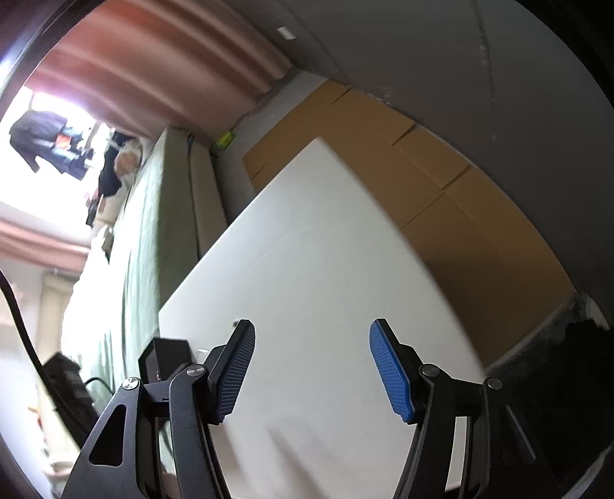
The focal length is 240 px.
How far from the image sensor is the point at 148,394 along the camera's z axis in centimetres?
6.3

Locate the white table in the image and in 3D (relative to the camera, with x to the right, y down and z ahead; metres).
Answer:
(326,250), at (0.014, -0.012, 0.201)

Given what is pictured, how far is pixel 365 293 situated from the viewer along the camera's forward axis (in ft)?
0.561

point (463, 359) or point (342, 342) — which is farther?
point (342, 342)

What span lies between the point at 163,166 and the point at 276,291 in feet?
2.956

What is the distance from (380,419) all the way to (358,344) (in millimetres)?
61

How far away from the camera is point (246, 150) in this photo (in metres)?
1.172

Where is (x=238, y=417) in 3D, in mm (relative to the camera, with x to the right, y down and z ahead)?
(-81, 171, 217)

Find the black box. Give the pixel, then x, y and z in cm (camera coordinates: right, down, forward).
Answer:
(165, 361), at (-19.5, 13.0, 25.6)

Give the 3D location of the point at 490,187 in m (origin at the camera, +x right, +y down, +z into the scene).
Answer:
(0.466, -0.199, 0.461)

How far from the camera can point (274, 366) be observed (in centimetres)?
20.6

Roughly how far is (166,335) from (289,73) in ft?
5.192

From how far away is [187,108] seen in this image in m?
1.030

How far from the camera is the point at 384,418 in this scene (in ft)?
0.453

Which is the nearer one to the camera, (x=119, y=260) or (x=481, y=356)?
(x=481, y=356)

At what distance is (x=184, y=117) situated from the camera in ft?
3.537

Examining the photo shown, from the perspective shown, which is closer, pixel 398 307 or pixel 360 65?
pixel 398 307

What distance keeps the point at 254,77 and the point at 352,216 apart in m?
1.407

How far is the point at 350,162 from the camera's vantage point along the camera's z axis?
2.421 feet
